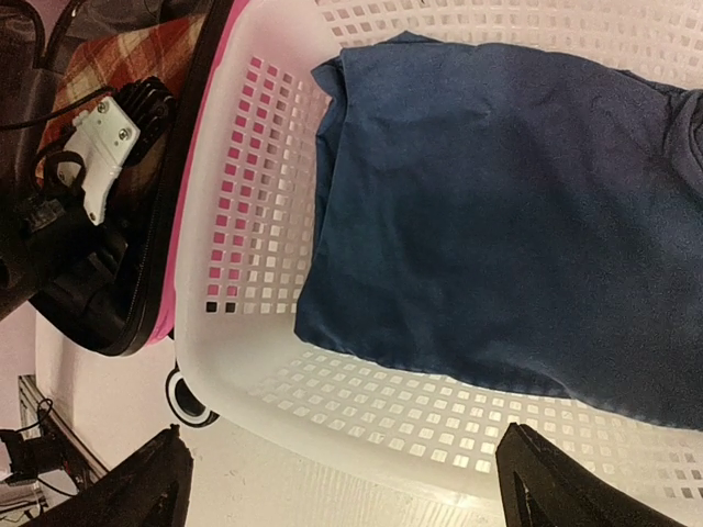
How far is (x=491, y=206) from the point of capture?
0.211 metres

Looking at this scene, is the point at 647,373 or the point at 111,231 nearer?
the point at 647,373

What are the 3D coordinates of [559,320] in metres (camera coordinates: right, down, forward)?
(0.119, 0.031, 0.184)

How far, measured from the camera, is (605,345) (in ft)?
0.556

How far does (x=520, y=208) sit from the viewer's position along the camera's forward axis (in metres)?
0.202

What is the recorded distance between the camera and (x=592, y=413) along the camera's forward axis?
0.172m

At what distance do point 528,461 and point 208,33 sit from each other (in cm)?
27.0

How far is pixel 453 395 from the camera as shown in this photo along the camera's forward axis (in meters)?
0.200

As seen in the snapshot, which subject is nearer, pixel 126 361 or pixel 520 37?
pixel 520 37

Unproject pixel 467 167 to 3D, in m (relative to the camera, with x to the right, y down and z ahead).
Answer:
(0.076, -0.060, 0.219)

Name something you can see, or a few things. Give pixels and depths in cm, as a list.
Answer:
- folded blue cloth [493, 210]: 21.0 cm

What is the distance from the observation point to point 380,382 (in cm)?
21.6

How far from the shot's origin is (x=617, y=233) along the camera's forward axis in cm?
17.3

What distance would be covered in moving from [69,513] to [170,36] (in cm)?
37.7

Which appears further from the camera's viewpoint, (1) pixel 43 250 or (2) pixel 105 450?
(2) pixel 105 450

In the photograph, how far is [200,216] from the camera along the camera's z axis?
0.667 feet

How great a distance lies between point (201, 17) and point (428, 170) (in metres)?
0.247

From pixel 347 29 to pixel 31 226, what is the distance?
0.776 feet
